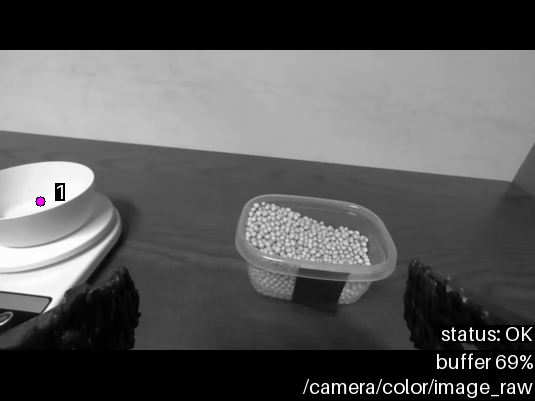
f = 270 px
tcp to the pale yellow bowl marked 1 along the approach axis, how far 8.6 inches
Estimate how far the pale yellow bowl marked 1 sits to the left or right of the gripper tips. left: 10.7 inches
